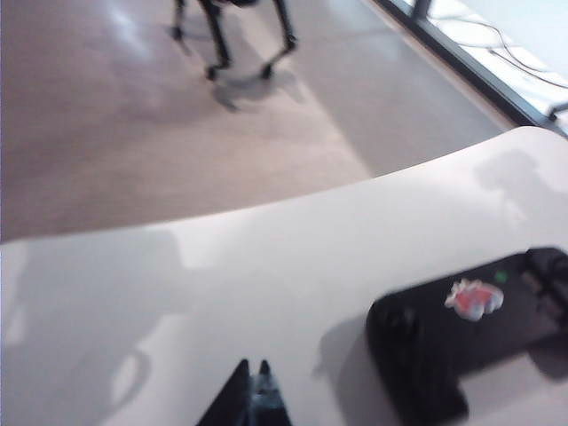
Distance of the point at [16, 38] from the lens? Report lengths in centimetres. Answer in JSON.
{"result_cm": 183}
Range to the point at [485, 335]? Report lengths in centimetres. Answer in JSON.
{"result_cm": 34}
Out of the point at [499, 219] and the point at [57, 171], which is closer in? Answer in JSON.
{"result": "point at [499, 219]"}
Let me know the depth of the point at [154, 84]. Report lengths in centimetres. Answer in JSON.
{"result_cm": 169}
